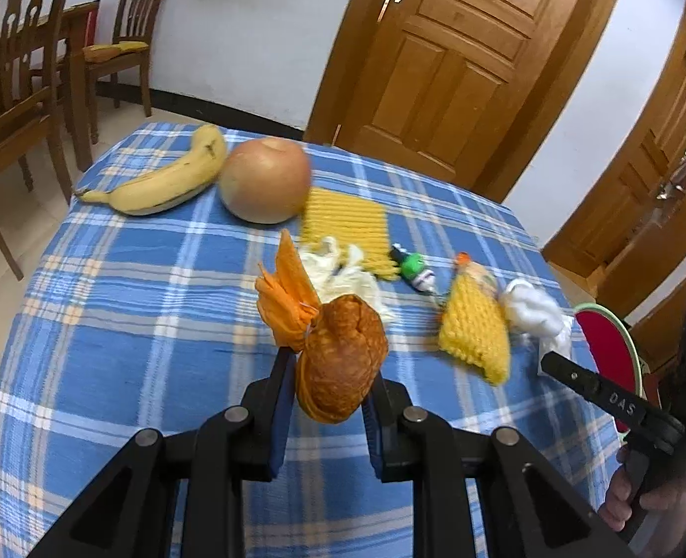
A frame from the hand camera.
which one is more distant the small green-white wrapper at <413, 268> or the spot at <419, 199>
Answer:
Probably the spot at <419, 199>.
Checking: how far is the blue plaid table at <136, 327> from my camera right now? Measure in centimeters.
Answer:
The depth is 14.5 centimeters.
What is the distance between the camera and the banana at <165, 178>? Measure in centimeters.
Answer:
Estimated at 18.7 centimeters.
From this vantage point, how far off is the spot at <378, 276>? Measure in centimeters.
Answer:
That's 23.7 centimeters.
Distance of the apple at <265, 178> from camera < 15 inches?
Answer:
yes
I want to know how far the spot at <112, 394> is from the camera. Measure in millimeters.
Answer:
Depth: 117 millimeters.
